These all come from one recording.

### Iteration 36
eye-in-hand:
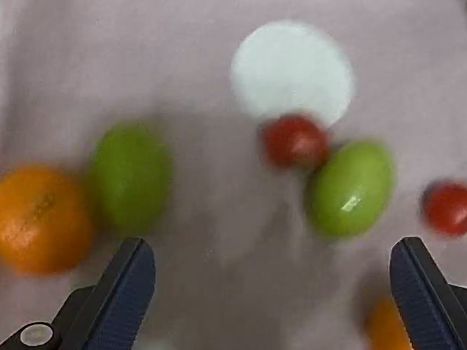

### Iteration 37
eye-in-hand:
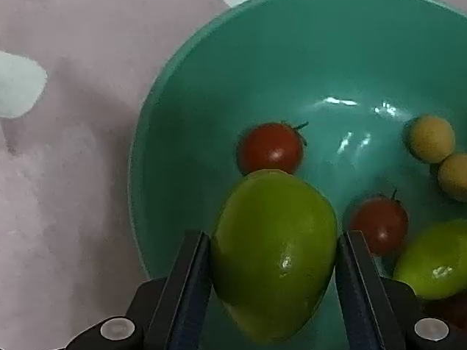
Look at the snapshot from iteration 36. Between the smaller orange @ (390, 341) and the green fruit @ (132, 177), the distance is 12.0 cm.
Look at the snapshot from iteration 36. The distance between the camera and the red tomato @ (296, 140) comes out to 21.3 cm.
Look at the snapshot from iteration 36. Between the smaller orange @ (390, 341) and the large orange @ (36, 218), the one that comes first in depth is the large orange.
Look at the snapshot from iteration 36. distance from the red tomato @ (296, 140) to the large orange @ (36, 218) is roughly 12.1 cm
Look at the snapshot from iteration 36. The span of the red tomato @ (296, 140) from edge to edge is 3.3 cm.
